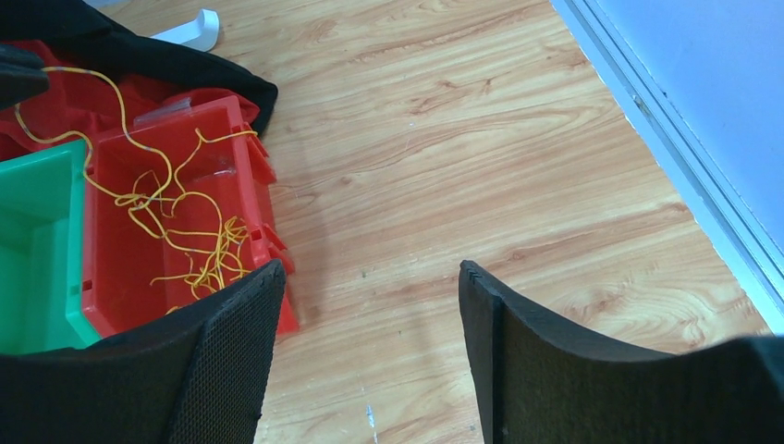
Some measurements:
Laying a cloth over one half of the frame, right or left, which half leaves the part of the red plastic bin at (110, 298) uncovered?
Answer: right
Would the NumPy slice img[:, :img.shape[1] // 2] include the part of the black garment at (61, 22)?
Answer: yes
Would the green plastic bin at (44, 324) mostly fit inside a crop of the image's left half?
Answer: yes
